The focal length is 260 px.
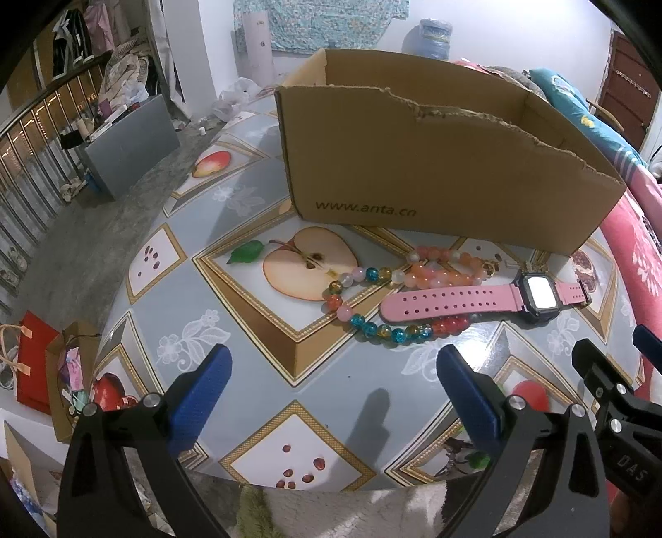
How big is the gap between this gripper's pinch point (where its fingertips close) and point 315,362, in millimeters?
36

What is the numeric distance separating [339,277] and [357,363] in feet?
0.209

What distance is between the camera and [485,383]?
76mm

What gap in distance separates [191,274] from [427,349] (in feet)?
0.639

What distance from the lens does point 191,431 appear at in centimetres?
6.6

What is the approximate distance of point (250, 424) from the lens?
138 millimetres

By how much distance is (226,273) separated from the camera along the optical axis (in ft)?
0.642

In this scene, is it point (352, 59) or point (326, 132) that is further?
point (352, 59)

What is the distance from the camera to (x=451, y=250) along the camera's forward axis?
0.194 m

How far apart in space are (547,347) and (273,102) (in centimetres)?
53.5

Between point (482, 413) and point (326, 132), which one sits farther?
point (326, 132)

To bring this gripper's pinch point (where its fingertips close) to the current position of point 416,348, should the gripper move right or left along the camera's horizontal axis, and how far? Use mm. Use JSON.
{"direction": "right", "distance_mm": 58}

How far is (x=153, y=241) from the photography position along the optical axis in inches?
8.58

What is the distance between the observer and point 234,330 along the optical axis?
17.1cm

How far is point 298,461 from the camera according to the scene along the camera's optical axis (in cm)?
12.6

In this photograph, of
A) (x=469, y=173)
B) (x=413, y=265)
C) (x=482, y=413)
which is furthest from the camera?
(x=413, y=265)

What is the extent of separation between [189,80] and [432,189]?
1987 millimetres

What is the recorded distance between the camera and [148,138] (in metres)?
1.040

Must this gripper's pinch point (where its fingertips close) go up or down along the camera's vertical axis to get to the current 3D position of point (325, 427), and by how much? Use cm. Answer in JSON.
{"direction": "down", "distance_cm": 5.5}

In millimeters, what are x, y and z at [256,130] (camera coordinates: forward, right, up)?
(322, -110, 218)

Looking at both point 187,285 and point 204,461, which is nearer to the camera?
point 204,461

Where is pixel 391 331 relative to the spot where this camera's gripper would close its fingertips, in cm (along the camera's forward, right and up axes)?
(3.4, 4.0, 0.0)

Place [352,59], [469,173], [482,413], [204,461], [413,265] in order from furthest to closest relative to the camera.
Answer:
1. [352,59]
2. [413,265]
3. [469,173]
4. [204,461]
5. [482,413]

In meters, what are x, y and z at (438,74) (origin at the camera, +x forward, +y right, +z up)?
(0.236, 0.142, 0.270)

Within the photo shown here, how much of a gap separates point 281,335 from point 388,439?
9.9cm

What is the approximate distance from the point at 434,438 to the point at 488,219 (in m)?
0.176

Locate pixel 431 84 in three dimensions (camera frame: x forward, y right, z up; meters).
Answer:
(0.245, 0.132, 0.255)
